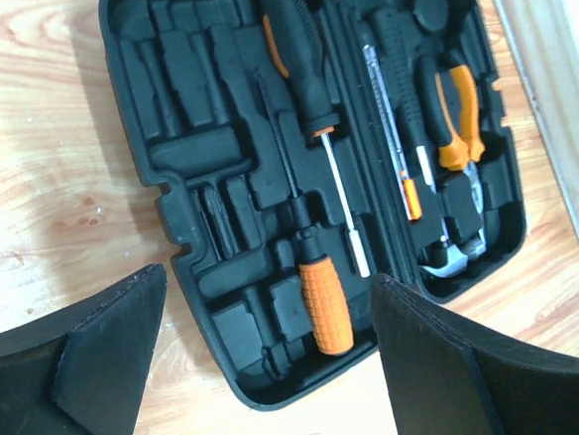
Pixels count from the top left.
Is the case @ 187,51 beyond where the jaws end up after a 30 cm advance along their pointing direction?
no
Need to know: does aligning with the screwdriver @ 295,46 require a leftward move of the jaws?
no
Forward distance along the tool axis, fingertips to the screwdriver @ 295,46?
approx. 15.2 cm
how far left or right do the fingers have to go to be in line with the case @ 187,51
left: 4.6 cm
